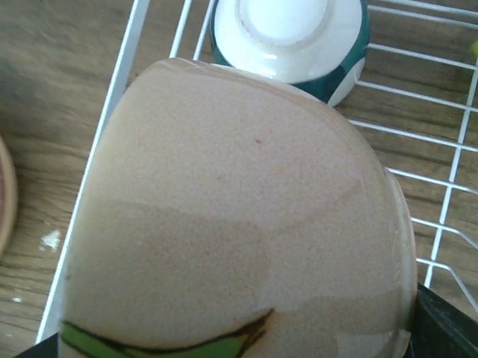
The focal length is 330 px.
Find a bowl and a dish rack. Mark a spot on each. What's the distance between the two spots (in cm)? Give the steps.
Bowl: pixel (295, 29), depth ~ 19.4 cm
Dish rack: pixel (394, 6), depth ~ 27.3 cm
Offset in the image plane ~ 10.5 cm
Depth offset = 27.3 - 19.4 = 7.9 cm
Total distance = sqrt(offset in the image plane**2 + depth offset**2) = sqrt(10.5**2 + 7.9**2) = 13.1 cm
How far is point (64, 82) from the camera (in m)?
0.289
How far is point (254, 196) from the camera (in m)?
0.060
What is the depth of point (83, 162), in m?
0.283
